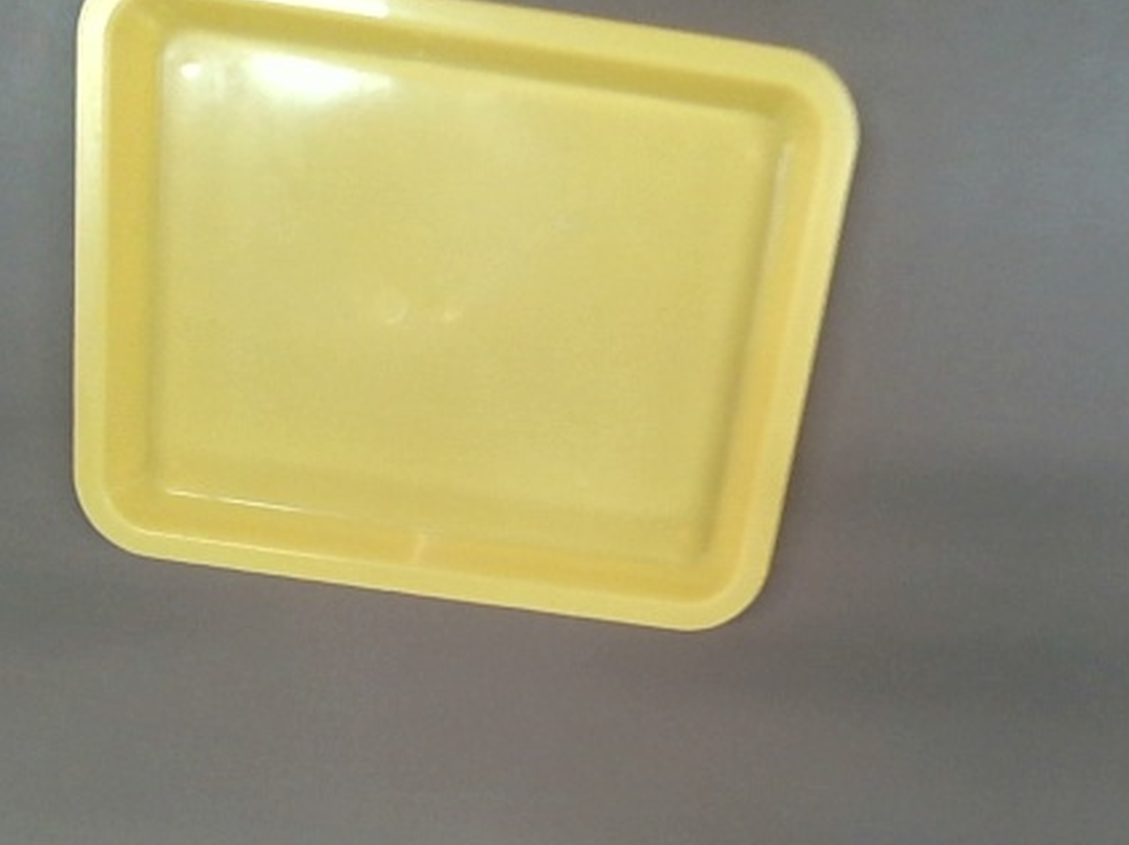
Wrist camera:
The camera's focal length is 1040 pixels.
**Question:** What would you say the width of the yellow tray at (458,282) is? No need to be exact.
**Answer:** approximately 336 mm

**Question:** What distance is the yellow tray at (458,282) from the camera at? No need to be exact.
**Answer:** approximately 489 mm

